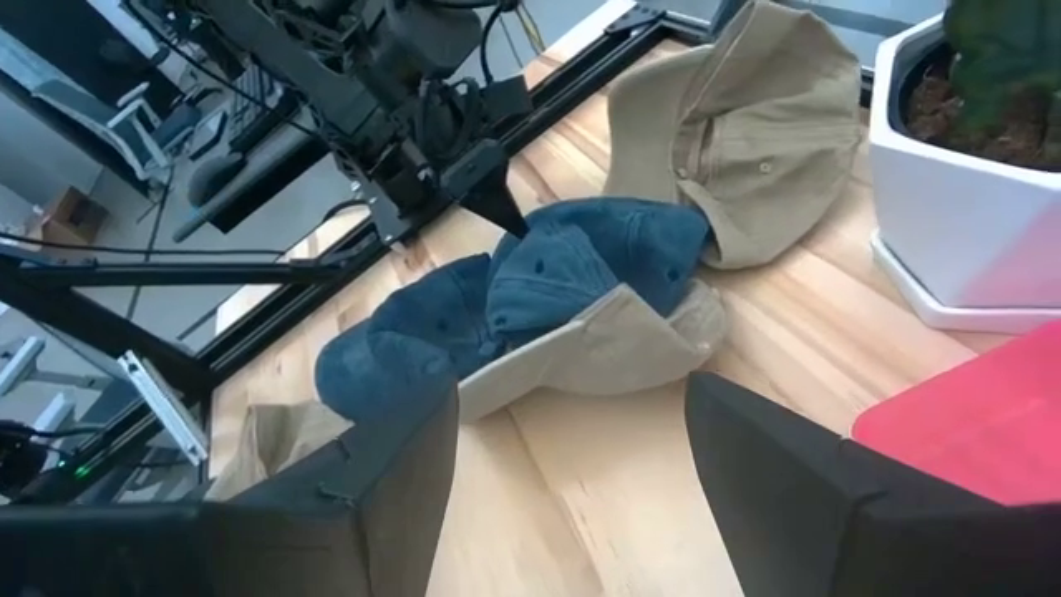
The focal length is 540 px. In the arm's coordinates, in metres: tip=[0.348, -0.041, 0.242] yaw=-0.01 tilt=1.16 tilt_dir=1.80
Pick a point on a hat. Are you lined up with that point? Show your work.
Hat: pixel (731, 115)
Where the gripper would land if lowered vertically: below the image
Gap right in the image ≈ 0.077 m
Gap up in the image ≈ 0.329 m
Image right, in the arm's axes = (cos(yaw), sin(yaw)) = (cos(-0.01), sin(-0.01)) = (1.000, -0.010)
Image up, in the arm's axes = (-sin(yaw), cos(yaw)) = (0.010, 1.000)
Move = gap right * image right + gap up * image up = 0.077 * (1.000, -0.010) + 0.329 * (0.010, 1.000) = (0.080, 0.328) m
Goal = tip + move = (0.348, -0.041) + (0.080, 0.328) = (0.428, 0.287) m
Length of the move = sqrt(0.080^2 + 0.328^2) = 0.338 m
Lined up (within 0.02 m)? 0.338 >= 0.02, so no
